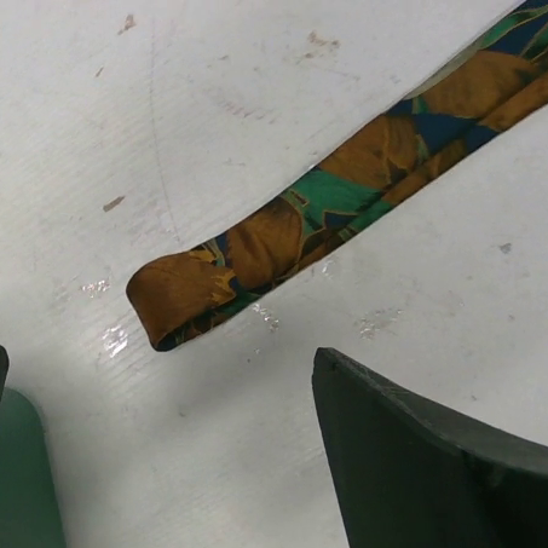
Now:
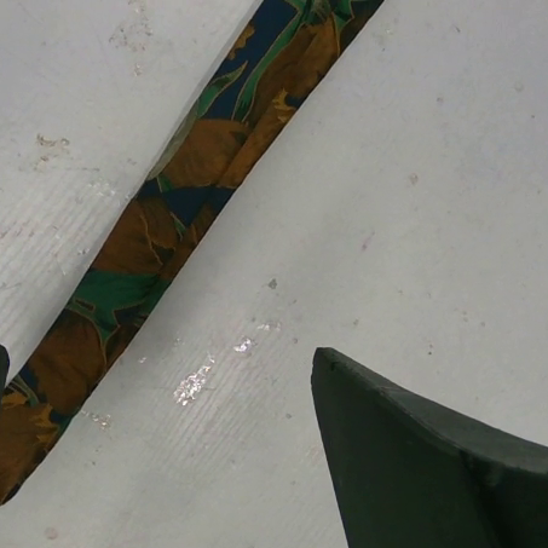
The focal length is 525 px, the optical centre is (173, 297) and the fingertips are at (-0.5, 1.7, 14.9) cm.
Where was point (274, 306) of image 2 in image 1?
[500, 273]
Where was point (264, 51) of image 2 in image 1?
out of view
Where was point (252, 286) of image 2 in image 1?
[481, 242]
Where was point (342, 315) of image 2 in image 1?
out of view
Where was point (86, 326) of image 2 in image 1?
[293, 216]
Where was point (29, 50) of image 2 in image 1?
out of view
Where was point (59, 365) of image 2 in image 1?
[254, 243]
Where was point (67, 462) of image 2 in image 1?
[226, 349]
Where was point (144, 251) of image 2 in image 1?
[376, 164]
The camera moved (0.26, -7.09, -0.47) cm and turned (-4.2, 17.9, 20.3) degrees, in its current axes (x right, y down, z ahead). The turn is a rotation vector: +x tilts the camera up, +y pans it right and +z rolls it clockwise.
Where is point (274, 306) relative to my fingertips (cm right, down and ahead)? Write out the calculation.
In image 1: (500, 273)
Lens distortion: small
With the camera's turn undone = (500, 273) rotated by (4.2, -17.9, -20.3) degrees = (279, 167)
Shift in y = 167 - 306 = -139 px
Pixels from centre = 167 - 297 = -130 px
Depth = (focal length * move down - pixels from centre * move ahead) / shift = (525 * (-7.09) - (-130) * (-0.47)) / (-139) = (-3722.25 - 61.1) / (-139) = -3783.35 / (-139) = 27.2 cm
Right of the camera = (x - centre x) * depth / focal length = (274 - 173) * 27.2 / 525 = 5.2 cm
Down from the camera = (y - centre y) * depth / focal length = (306 - 297) * 27.2 / 525 = 0.5 cm
Offset = (right, down, depth) - fingertips = (5.2, 0.5, 27.2) - (-0.5, 1.7, 14.9) = (5.7, -1.2, 12.3) cm
Would closing now pinch that exact spot? no
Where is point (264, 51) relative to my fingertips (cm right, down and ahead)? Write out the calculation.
In image 1: out of view, so can't triangulate
Estimated depth ~ 25.2 cm
Right of the camera = (x - centre x) * depth / focal length = (264 - 173) * 25.2 / 525 = 4.4 cm
Down from the camera = (y - centre y) * depth / focal length = (51 - 297) * 25.2 / 525 = -11.8 cm
Offset = (right, down, depth) - fingertips = (4.4, -11.8, 25.2) - (-0.5, 1.7, 14.9) = (4.9, -13.5, 10.3) cm
Would closing now pinch that exact spot? no
